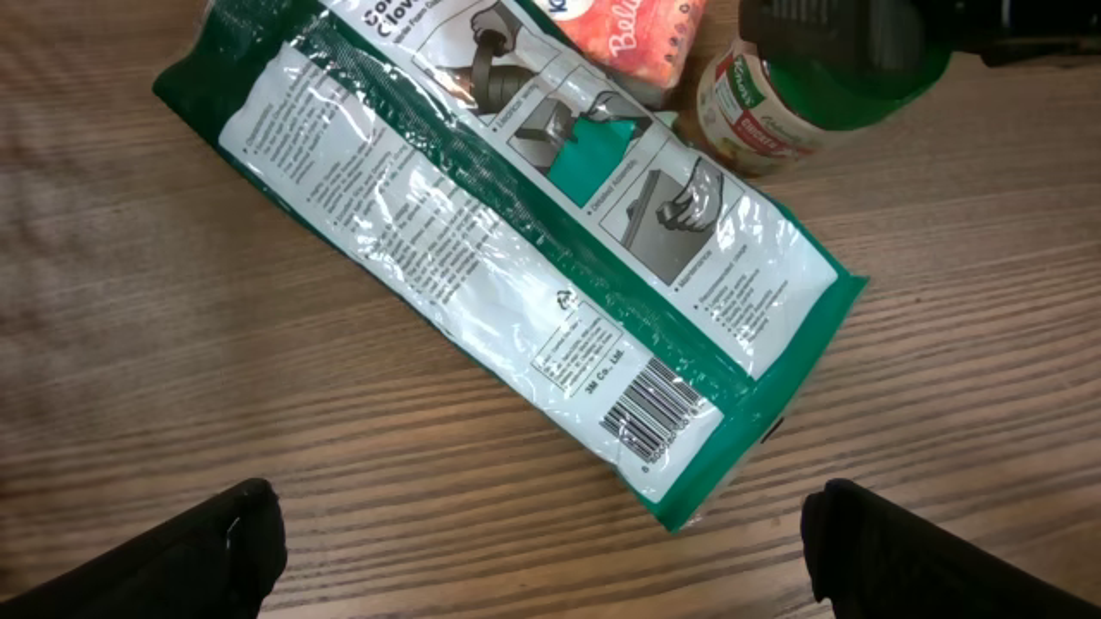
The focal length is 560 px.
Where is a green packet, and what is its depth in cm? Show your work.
Position in the image: (637, 289)
Edges: (415, 309), (606, 79)
Size in the image = √((606 - 415)² + (309 - 79)²) = 299 px
True size ≈ 12.0 cm
Distance = focal length · true size / size in the image = 560 · 12.0 / 299 = 22.5 cm
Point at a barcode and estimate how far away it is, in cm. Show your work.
Position in the image: (656, 410)
Edges: (625, 446), (679, 379)
Size in the image = √((679 - 625)² + (446 - 379)²) = 86 px
True size ≈ 3.5 cm
Distance = focal length · true size / size in the image = 560 · 3.5 / 86 = 22.8 cm
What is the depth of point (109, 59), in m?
0.241
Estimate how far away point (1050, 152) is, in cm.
30.4
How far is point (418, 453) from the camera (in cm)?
25.0
